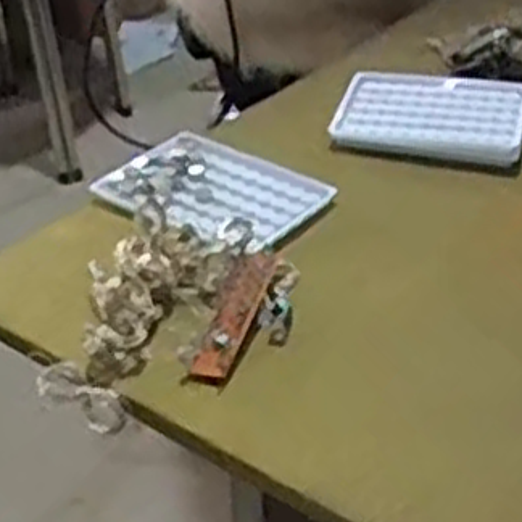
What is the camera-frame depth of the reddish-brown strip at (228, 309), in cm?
58.3
